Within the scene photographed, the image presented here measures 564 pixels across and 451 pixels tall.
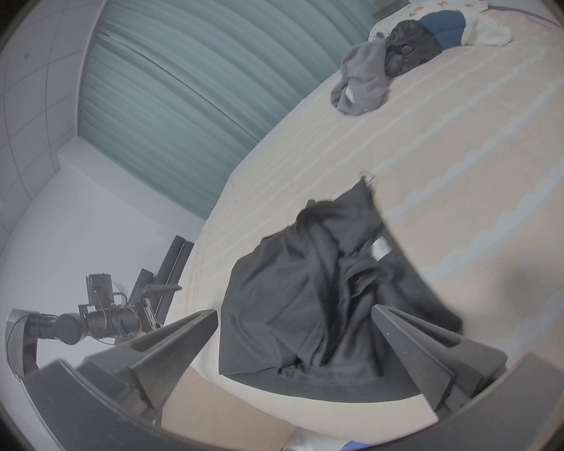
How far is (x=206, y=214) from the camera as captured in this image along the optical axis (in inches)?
98.83

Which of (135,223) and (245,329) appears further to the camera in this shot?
(135,223)

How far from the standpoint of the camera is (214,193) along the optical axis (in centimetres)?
217.1

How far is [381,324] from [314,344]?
8.4cm

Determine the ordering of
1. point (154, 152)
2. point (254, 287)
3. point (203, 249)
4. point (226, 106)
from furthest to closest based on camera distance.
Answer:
point (154, 152) > point (226, 106) > point (203, 249) > point (254, 287)

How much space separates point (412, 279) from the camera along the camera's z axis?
11.4cm

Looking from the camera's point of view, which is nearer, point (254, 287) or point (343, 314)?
point (343, 314)

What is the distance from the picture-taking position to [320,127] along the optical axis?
0.45 m

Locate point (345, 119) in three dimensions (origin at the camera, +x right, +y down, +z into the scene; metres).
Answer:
(0.152, -0.258, 0.354)

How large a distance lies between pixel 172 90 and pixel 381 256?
2042 millimetres

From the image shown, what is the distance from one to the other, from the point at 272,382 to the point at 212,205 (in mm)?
2469

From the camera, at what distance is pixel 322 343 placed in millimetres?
129

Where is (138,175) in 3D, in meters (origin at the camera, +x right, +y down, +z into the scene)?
(-2.077, -0.714, 1.966)

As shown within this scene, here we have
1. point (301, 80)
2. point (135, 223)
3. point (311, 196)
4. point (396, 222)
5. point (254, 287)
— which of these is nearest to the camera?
point (396, 222)

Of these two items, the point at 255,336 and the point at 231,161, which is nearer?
the point at 255,336

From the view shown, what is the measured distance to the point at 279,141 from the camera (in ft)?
2.46

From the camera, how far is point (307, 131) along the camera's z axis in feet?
1.68

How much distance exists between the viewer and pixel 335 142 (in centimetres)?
33.4

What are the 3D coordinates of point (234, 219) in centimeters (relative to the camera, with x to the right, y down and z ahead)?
(-17.1, -2.0, 60.2)

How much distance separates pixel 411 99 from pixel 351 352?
0.38 metres

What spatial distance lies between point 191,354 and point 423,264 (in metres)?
0.17

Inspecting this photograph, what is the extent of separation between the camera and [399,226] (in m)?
0.15

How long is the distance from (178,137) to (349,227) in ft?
6.84
